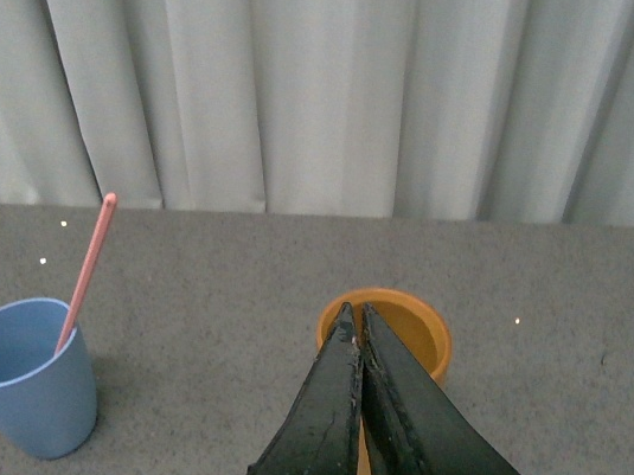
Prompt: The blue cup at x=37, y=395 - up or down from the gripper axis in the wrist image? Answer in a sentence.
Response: As shown by the wrist cam, the gripper reaches the blue cup at x=37, y=395 in aim by moving down.

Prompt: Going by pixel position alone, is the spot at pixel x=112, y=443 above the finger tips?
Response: No.

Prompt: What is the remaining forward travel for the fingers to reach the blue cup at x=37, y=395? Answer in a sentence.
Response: Measured along the approach axis, the fingertips are short of the blue cup at x=37, y=395 by 12.9 cm.

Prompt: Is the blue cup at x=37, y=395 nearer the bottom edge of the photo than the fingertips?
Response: Yes.

